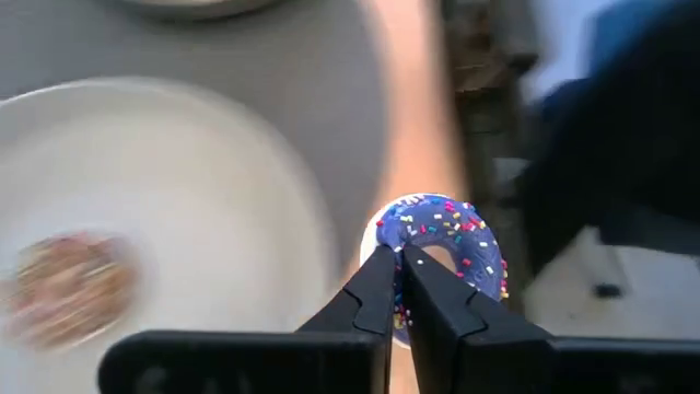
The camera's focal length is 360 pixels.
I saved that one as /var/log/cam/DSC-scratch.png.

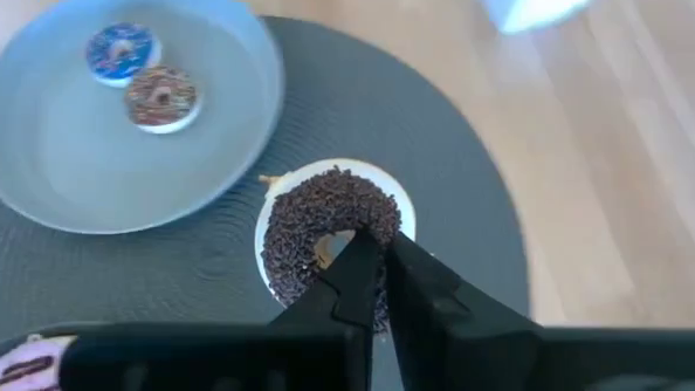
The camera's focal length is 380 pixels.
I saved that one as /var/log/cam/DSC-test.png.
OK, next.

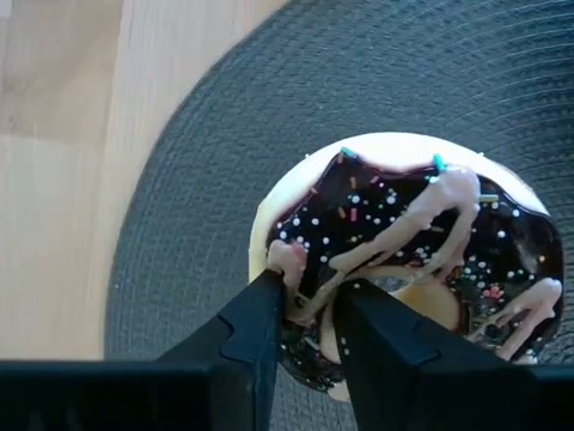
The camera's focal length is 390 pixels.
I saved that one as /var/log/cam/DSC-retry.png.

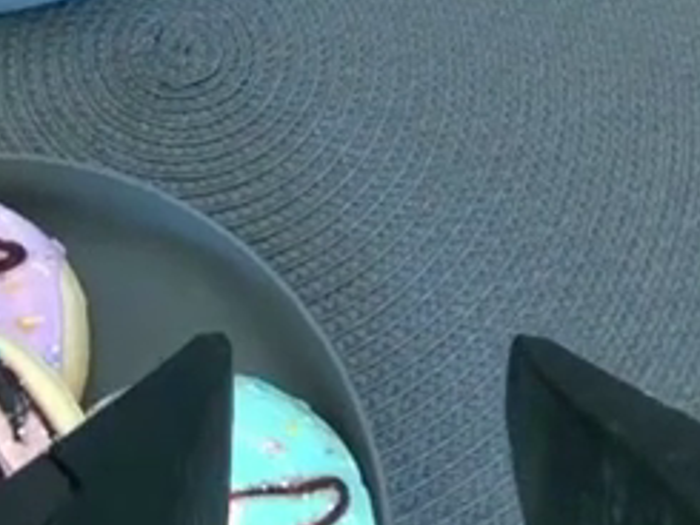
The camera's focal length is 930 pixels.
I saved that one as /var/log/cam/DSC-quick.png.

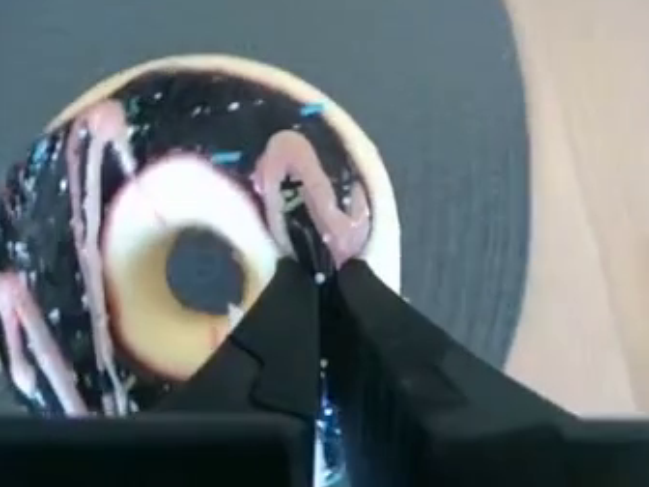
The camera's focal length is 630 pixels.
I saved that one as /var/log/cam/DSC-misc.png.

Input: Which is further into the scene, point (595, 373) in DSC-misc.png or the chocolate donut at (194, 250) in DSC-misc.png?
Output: point (595, 373) in DSC-misc.png
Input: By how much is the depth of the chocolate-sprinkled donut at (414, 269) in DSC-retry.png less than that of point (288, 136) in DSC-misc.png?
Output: 0.021 metres
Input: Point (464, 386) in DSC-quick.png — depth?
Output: 0.238 metres
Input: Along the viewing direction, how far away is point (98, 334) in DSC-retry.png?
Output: 0.153 metres
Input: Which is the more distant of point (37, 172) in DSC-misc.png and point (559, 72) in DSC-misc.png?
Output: point (559, 72) in DSC-misc.png
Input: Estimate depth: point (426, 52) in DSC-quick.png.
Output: 0.268 metres
